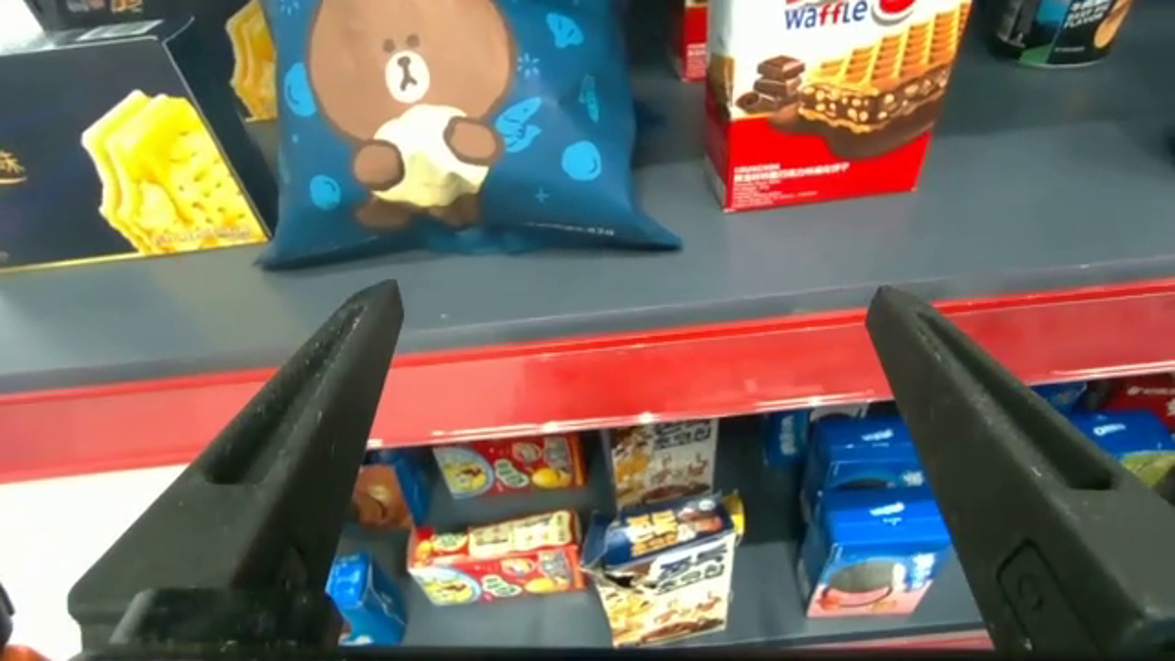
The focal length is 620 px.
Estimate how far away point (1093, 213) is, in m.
0.287
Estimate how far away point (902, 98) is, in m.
0.273
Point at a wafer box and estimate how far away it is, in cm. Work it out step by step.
Pixel: (827, 67)
Opposite edges: (707, 105), (940, 105)
Apparent size = 940 - 707 = 233 px
Actual size ≈ 10.4 cm
Depth = focal length × actual size / apparent size = 620 × 10.4 / 233 = 27.7 cm
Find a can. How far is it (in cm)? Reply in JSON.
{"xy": [1054, 33], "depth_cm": 38.5}
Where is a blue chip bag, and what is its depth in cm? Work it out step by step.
Pixel: (459, 116)
Opposite edges: (281, 134), (634, 134)
Apparent size = 634 - 281 = 353 px
Actual size ≈ 14.8 cm
Depth = focal length × actual size / apparent size = 620 × 14.8 / 353 = 26.0 cm
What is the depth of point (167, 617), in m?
0.061
